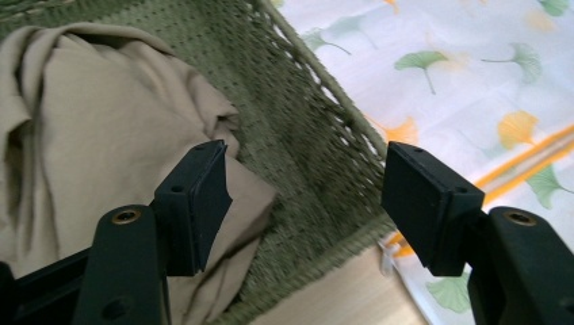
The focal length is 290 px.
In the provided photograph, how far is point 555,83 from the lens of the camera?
1.036 ft

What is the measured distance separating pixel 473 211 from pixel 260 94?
0.219 meters

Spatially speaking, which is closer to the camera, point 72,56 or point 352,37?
point 72,56

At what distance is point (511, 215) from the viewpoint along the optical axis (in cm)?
6.9

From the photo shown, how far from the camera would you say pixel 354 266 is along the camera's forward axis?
0.235 meters

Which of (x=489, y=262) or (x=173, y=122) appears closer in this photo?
(x=489, y=262)

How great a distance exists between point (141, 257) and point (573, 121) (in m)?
0.405

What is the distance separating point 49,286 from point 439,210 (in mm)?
92

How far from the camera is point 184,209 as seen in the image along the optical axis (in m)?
0.073

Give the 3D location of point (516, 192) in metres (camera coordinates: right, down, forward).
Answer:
(0.209, 0.028, 0.262)

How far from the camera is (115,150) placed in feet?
0.586

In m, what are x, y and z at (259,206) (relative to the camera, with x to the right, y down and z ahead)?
(-0.019, 0.033, 0.216)

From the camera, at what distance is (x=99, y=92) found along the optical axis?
183 mm

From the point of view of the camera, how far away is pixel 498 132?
0.287m

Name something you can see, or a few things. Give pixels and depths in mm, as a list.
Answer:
- crumpled beige cloth (87, 122): 177 mm

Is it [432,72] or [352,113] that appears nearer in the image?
[352,113]

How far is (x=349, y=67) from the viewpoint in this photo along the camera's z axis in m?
0.312

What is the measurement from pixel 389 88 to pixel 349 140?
16.6 cm
